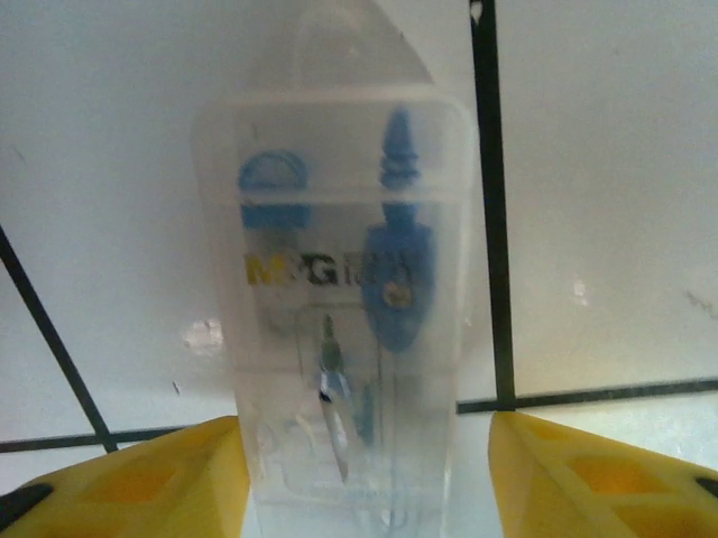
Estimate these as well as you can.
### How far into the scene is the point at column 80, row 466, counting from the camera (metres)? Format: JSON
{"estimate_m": 0.070}

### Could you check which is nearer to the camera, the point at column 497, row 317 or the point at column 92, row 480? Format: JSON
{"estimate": "point at column 92, row 480"}

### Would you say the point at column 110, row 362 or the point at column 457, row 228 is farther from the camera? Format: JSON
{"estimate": "point at column 110, row 362"}

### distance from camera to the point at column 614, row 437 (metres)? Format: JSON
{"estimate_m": 0.102}

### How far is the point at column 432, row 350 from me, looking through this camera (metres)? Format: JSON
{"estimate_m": 0.083}

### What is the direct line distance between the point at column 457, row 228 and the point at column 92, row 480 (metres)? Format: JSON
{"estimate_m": 0.071}

